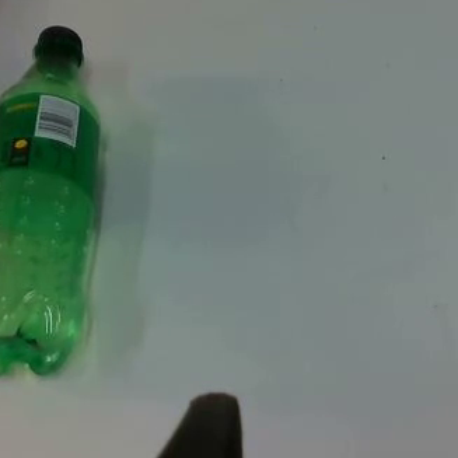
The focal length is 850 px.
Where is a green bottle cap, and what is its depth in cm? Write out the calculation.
Pixel: (58, 39)
Edge pixels: (38, 40), (81, 47)
Apparent size = √((81 - 38)² + (47 - 40)²) = 44 px
True size ≈ 2.7 cm
Distance from the camera = focal length × true size / apparent size = 850 × 2.7 / 44 = 52.2 cm
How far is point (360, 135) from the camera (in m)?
0.55
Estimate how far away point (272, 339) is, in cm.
45.2
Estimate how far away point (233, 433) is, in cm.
10.3
